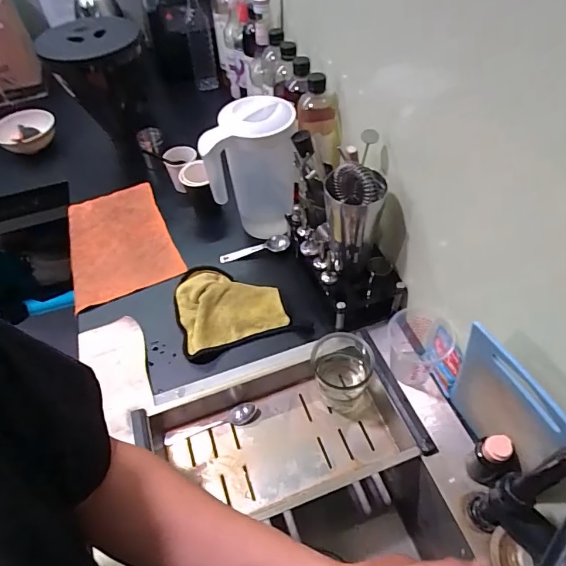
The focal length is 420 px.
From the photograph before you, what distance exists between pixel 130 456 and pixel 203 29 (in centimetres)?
105.1

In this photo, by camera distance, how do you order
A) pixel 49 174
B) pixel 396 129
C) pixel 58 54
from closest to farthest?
pixel 396 129, pixel 58 54, pixel 49 174

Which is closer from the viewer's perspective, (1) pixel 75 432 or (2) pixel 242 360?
(1) pixel 75 432

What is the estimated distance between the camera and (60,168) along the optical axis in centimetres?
110.0

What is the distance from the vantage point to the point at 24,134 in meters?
1.021

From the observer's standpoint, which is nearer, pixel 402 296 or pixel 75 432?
pixel 75 432

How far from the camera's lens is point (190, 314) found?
0.718 m

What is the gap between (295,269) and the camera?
798 mm

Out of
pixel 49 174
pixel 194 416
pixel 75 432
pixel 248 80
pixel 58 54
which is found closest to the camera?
pixel 75 432

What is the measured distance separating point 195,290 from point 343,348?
0.892ft

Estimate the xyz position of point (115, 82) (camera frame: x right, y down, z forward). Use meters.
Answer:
(-0.357, -0.427, 0.900)

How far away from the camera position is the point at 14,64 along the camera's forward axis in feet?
3.591

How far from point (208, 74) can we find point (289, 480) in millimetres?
1059

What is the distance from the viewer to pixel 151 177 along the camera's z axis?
0.986m

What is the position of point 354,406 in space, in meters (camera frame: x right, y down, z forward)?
(0.111, 0.192, 0.657)

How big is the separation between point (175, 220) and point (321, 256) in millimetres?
378

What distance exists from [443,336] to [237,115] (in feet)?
1.505

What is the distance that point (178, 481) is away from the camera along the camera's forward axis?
0.398 metres

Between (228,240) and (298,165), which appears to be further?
(228,240)

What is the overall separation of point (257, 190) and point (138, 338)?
0.327 meters

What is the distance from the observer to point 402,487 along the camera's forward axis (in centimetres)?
71.9

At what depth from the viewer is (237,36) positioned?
3.025 ft

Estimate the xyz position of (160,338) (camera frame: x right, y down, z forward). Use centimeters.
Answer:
(-20.3, 9.3, 70.4)
